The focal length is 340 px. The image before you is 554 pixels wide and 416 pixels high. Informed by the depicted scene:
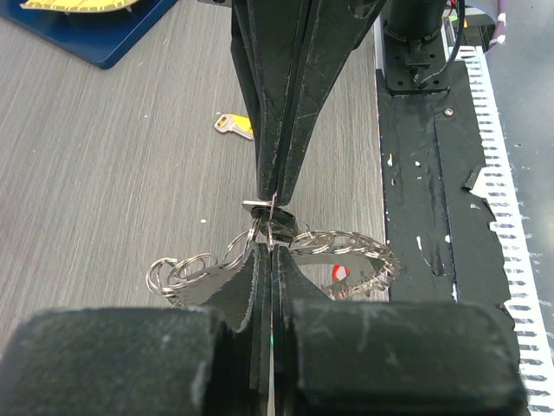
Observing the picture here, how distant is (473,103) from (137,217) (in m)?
0.398

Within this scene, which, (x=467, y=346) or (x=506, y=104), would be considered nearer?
(x=467, y=346)

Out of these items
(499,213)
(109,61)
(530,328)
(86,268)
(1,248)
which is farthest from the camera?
(109,61)

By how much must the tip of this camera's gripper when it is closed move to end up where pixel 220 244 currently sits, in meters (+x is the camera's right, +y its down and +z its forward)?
(-0.056, 0.018, 0.204)

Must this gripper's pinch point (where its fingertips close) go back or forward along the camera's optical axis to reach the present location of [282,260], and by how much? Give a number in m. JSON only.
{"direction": "back", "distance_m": 0.031}

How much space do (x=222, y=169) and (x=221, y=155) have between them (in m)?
0.019

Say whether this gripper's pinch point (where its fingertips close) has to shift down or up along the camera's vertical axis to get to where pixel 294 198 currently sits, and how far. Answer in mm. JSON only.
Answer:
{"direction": "up", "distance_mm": 31}

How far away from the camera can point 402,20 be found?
1.287 feet

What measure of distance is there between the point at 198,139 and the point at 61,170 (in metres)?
0.178

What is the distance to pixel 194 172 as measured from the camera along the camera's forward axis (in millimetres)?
392

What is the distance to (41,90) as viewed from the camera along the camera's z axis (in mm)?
479

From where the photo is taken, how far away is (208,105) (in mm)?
429

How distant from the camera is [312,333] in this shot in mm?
33

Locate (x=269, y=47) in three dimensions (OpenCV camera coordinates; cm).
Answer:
(-0.3, -5.1, 10.7)

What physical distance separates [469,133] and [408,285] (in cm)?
18.4

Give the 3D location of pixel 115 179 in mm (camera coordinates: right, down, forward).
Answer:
(-193, -36, 403)

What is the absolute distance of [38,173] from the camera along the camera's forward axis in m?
0.422

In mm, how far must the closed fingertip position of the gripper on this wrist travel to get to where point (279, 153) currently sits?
45

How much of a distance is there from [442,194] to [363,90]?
6.15 inches

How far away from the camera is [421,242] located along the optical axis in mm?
327

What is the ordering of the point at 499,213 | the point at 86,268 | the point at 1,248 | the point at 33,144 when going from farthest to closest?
the point at 33,144, the point at 1,248, the point at 86,268, the point at 499,213

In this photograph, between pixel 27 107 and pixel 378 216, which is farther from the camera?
pixel 27 107

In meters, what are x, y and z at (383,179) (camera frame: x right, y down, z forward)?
(0.112, -0.032, 0.358)

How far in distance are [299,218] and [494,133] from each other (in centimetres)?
23.0

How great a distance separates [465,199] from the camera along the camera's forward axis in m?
0.337

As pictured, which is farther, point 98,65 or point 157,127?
point 98,65

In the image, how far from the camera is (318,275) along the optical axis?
328mm
